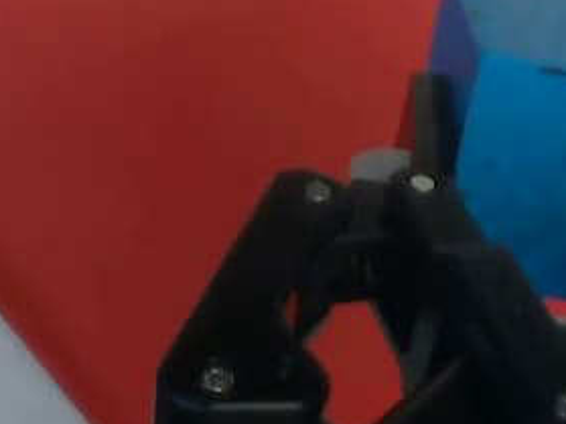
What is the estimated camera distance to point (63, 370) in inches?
19.80

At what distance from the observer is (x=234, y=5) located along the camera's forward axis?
449mm

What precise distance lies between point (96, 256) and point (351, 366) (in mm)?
118

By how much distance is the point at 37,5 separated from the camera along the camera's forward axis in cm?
44.4

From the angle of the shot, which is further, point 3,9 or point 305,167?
point 305,167

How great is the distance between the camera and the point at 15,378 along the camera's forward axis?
511mm

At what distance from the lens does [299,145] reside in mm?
476

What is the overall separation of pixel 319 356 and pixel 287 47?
0.136m

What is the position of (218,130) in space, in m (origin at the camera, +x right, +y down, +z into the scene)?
(-0.024, -0.030, 0.470)

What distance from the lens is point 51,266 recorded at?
19.23 inches

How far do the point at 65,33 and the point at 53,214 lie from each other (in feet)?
0.232

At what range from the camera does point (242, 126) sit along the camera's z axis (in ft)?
1.543

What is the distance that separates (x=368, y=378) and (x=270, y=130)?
123mm

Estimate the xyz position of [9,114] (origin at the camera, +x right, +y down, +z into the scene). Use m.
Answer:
(-0.098, -0.034, 0.460)

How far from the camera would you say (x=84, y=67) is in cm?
45.5

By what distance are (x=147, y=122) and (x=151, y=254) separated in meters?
0.055

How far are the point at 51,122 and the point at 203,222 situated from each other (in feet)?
0.223

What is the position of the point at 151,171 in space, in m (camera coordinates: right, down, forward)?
(-0.049, -0.015, 0.475)

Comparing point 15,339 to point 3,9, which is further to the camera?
point 15,339

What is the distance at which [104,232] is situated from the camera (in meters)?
0.484
